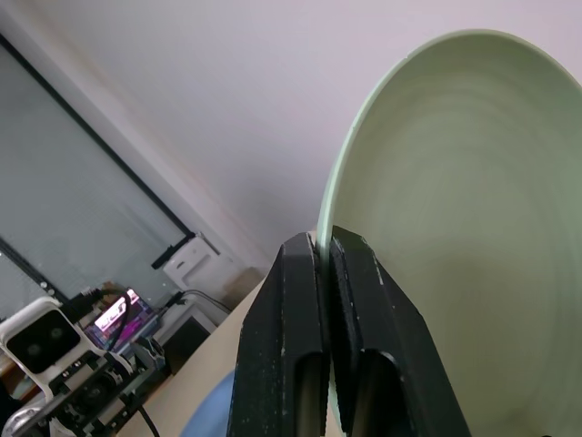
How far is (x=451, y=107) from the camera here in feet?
0.448

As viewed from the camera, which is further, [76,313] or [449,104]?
[76,313]

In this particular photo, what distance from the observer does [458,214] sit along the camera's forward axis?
0.142m

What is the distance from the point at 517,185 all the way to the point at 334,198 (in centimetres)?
11.3

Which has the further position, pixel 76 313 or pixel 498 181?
pixel 76 313

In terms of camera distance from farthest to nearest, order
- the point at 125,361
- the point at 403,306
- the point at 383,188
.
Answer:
the point at 125,361 → the point at 383,188 → the point at 403,306

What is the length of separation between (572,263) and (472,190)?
61 mm

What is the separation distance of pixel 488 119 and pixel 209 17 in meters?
0.889

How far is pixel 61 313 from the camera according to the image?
10.85 inches

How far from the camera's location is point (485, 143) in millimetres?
148

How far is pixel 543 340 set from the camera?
0.151 m

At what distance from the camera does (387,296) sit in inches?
2.64

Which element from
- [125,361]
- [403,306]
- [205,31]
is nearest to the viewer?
[403,306]

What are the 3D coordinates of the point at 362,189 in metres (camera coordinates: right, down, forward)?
(0.026, -0.009, 0.117)

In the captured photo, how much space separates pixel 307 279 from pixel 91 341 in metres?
0.298

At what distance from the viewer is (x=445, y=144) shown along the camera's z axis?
13.9cm

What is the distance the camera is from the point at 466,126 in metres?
0.143

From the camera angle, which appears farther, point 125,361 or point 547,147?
point 125,361

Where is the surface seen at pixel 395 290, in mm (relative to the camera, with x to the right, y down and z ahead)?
(21, 14, 68)

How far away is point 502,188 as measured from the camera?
0.500 ft

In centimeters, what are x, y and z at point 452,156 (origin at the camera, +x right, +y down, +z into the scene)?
(6.7, -2.4, 14.2)

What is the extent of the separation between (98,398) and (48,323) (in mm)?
69

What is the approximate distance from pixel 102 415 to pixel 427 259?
0.270m
